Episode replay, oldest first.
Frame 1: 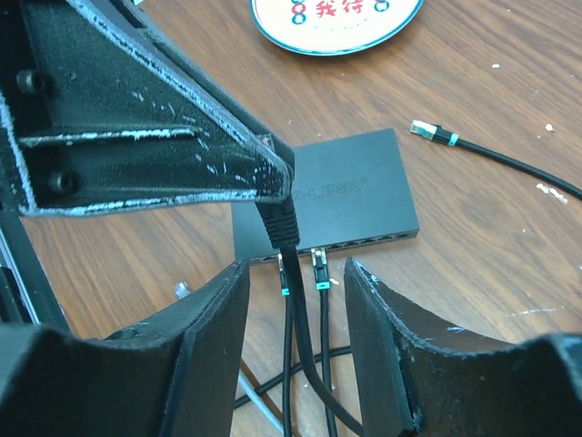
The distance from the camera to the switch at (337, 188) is 316 mm.
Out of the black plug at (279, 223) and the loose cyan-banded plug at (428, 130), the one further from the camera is the loose cyan-banded plug.
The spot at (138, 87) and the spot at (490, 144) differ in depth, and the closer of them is the spot at (138, 87).
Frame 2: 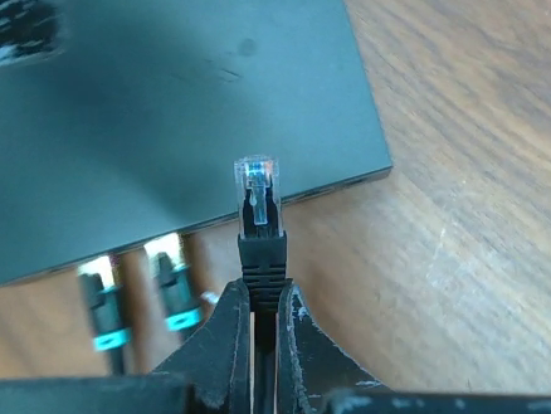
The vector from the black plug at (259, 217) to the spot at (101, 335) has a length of 94 mm.
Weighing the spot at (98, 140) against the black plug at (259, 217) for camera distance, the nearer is the black plug at (259, 217).
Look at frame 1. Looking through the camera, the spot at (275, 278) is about 326 mm away.
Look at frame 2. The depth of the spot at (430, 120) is 185 mm.
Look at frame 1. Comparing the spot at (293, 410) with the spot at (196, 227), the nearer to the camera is the spot at (293, 410).
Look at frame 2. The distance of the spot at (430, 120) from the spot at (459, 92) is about 14 mm.
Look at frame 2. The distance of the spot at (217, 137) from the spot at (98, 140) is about 44 mm.
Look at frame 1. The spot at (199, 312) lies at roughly 91 mm from the camera.
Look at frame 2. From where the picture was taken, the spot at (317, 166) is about 165 mm away.
